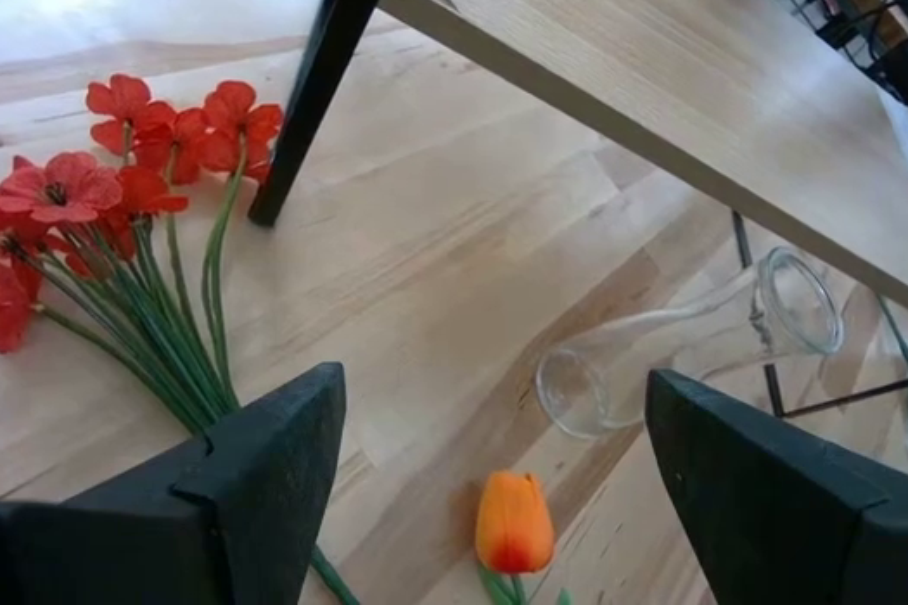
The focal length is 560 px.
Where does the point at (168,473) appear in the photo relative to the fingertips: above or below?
The point at (168,473) appears below the fingertips in the photo.
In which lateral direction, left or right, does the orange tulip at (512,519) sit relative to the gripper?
I'm going with right.
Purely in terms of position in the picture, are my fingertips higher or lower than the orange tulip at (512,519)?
The fingertips are higher in the picture.
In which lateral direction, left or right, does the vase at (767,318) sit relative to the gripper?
I'm going with right.
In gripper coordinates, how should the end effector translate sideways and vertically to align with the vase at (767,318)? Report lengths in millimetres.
Go 122 millimetres right and 33 millimetres down.
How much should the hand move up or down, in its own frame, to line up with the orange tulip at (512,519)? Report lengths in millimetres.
Move the gripper 123 millimetres down.
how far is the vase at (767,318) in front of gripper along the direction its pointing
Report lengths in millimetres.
Approx. 123 millimetres.
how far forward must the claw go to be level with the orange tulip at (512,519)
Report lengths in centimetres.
Approximately 10.5 centimetres.
